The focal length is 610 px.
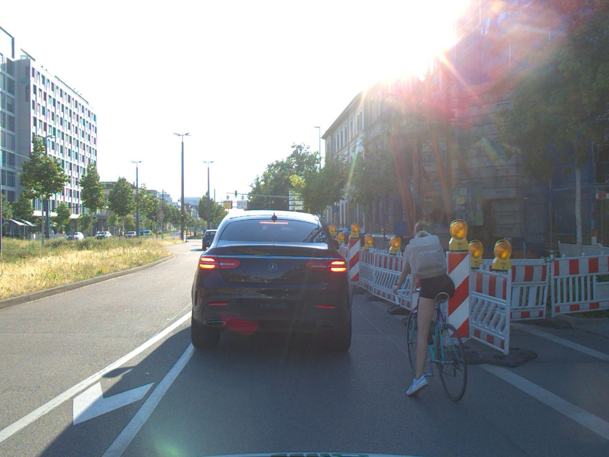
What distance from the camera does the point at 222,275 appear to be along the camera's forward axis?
6.98m

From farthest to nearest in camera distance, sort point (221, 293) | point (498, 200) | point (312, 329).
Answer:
point (498, 200) → point (312, 329) → point (221, 293)

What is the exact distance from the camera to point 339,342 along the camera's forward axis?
7.71 metres

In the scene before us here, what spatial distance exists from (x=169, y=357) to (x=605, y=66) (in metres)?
8.76

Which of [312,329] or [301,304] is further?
[312,329]

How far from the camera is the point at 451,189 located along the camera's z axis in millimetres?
15680

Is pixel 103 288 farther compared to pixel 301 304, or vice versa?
pixel 103 288

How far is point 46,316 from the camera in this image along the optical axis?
10.2 meters

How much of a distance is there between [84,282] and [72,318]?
5.34 metres

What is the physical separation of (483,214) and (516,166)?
1668 millimetres

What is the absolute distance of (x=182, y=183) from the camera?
7302cm

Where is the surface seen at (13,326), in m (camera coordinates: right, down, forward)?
(-4.43, 1.43, 9.23)

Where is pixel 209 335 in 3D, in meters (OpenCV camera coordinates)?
(-1.18, 1.27, 7.58)

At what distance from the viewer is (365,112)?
50750 millimetres

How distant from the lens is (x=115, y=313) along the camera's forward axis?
35.1ft

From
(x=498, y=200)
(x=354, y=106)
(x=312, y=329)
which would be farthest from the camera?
(x=354, y=106)

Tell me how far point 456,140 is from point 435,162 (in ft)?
2.78

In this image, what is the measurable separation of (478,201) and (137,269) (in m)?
11.6

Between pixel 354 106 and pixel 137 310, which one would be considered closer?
pixel 137 310

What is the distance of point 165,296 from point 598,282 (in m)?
8.94

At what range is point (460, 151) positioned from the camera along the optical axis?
17.3 meters

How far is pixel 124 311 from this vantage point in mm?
11029

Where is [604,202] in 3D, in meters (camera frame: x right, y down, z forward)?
(8.75, -0.72, 18.20)
